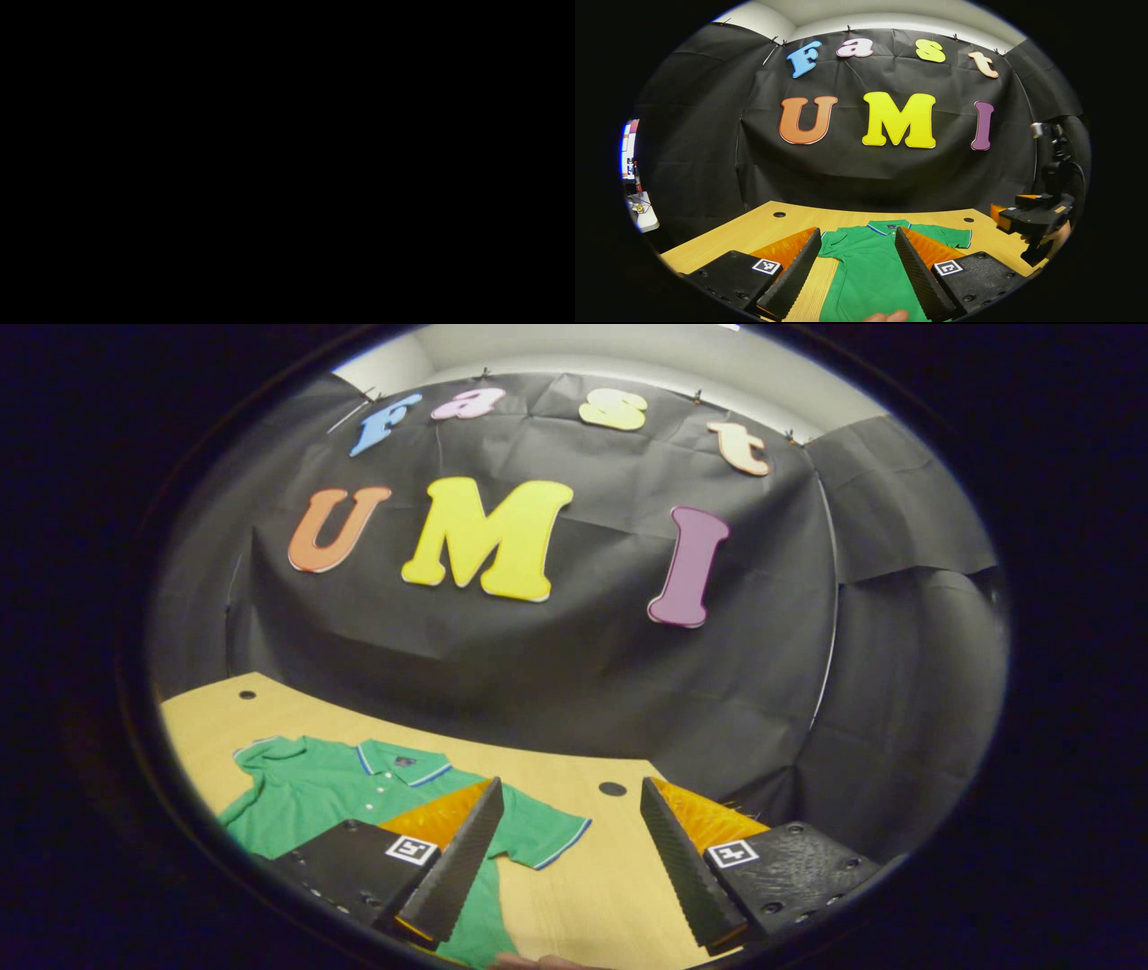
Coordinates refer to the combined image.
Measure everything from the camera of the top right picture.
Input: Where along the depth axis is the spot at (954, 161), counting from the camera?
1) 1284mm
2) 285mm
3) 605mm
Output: 3) 605mm
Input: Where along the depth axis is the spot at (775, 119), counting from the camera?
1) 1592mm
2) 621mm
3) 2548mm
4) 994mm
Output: 2) 621mm
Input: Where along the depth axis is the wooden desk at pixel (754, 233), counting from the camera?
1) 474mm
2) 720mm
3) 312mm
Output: 3) 312mm
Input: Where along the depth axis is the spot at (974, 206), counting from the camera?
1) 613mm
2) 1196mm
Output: 1) 613mm
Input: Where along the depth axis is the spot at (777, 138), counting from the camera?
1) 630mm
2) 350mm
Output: 1) 630mm
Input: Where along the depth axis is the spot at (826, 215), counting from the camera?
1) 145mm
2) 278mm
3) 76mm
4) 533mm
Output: 4) 533mm
